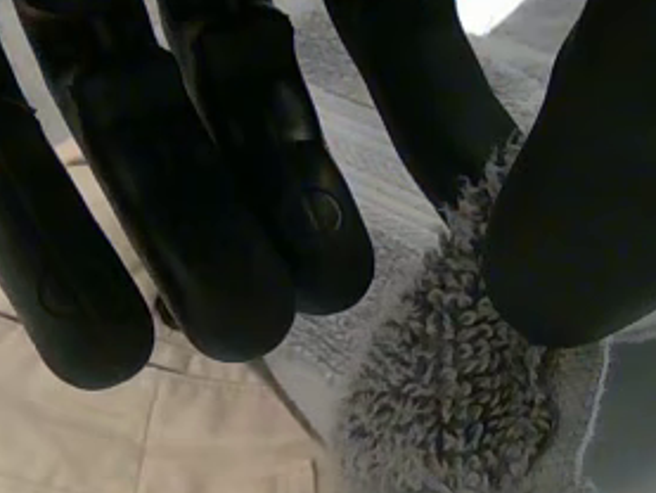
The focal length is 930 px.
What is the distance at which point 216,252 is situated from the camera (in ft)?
0.393

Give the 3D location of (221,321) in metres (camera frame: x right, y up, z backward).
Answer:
(-0.014, -0.010, -0.121)

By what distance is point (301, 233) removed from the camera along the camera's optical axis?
0.430 ft

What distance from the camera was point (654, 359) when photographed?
0.275 meters

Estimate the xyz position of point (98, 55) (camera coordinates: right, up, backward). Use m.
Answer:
(-0.029, 0.024, -0.121)

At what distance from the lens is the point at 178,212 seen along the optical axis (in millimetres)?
120

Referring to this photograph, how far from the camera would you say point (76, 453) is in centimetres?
29.1

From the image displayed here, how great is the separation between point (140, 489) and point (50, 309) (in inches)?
7.51

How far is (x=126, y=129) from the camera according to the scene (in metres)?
0.120

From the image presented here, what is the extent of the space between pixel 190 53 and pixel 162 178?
0.082 feet

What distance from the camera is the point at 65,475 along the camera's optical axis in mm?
284

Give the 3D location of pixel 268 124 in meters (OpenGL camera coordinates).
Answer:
(-0.008, 0.017, -0.134)

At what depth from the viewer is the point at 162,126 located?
121 mm

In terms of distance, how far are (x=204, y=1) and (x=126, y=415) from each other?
0.206 meters

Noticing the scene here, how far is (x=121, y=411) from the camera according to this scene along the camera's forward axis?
1.031ft
